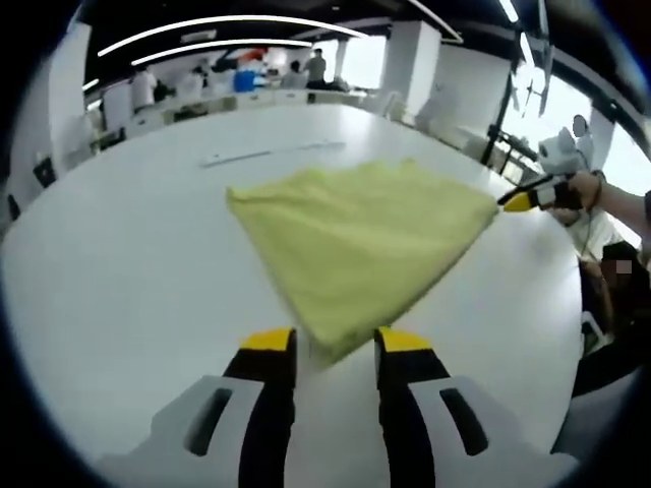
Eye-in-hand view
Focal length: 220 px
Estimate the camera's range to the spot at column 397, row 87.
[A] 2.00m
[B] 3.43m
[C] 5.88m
B

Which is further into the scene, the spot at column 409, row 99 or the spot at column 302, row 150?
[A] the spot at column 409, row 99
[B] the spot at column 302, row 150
A

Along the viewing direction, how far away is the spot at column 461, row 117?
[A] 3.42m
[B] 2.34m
A

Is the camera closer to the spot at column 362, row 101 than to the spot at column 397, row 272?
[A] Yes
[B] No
B

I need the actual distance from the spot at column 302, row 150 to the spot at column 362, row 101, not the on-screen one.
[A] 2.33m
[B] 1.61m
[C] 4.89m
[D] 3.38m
A

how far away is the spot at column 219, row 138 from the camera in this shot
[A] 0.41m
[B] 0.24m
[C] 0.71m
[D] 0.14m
A

